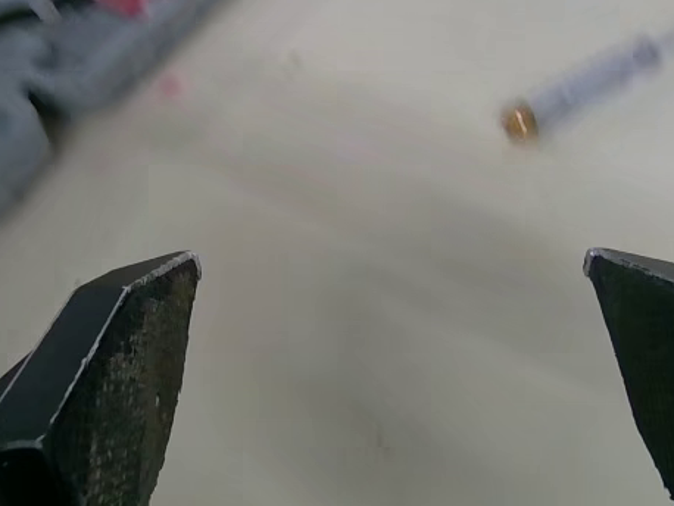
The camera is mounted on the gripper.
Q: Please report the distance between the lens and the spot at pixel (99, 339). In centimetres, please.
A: That's 6.4 centimetres.
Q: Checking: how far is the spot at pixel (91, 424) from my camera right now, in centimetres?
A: 6.1 centimetres.
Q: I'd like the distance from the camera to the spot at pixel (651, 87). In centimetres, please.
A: Maybe 20.2 centimetres.
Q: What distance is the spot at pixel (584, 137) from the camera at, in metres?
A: Somewhere near 0.193 metres.
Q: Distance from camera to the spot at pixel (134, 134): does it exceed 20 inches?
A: no
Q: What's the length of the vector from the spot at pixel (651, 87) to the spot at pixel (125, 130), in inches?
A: It's about 7.5 inches.
